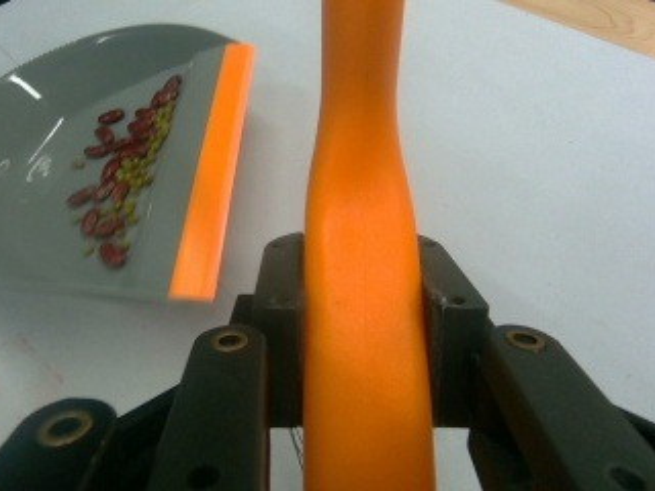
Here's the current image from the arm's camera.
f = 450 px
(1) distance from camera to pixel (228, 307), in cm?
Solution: Roughly 22.1 centimeters
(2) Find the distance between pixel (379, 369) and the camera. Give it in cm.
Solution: Roughly 7.7 centimeters
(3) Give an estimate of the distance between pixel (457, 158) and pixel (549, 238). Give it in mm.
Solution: Roughly 68 millimeters
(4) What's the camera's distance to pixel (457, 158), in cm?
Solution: Roughly 26.2 centimeters
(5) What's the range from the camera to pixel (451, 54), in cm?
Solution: Roughly 31.4 centimeters
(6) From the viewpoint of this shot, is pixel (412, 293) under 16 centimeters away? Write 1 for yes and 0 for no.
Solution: 1
